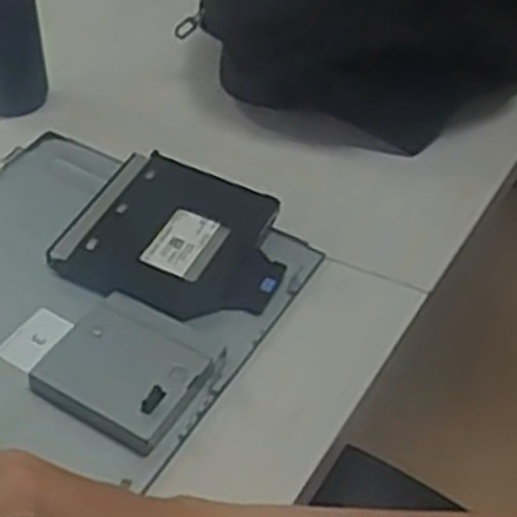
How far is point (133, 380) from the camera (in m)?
0.579
